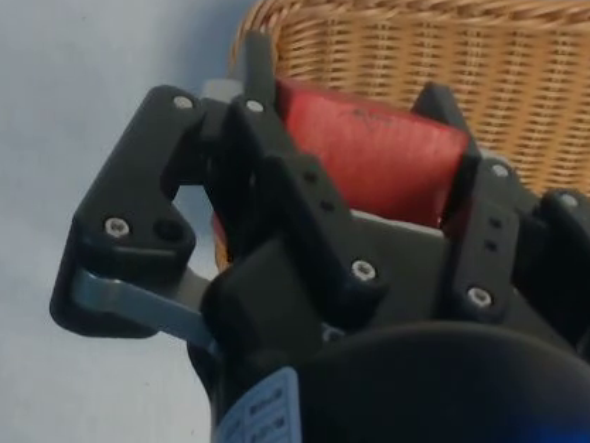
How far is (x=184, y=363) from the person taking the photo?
61.9 cm

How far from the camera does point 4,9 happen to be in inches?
16.79

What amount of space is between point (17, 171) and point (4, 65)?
7.0cm

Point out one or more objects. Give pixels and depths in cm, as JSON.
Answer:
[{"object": "cube", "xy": [367, 156], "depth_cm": 19.5}]

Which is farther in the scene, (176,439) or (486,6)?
(176,439)

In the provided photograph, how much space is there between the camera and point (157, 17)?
43.9cm

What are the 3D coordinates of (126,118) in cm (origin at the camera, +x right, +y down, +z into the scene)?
(-9.4, -5.8, 47.7)

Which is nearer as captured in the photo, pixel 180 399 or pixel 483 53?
pixel 483 53

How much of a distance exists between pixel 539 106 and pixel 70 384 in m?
0.38

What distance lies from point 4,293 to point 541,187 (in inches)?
13.53

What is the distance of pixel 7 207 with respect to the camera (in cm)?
50.8

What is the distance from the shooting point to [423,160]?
197 mm

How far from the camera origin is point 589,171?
52.1 cm

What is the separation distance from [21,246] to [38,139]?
85 mm

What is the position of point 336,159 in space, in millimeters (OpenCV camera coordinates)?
(9, -14, 195)

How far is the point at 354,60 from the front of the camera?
454 mm

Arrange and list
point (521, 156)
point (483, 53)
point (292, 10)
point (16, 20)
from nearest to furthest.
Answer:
point (292, 10) → point (16, 20) → point (483, 53) → point (521, 156)

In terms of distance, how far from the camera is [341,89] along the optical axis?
46.5cm
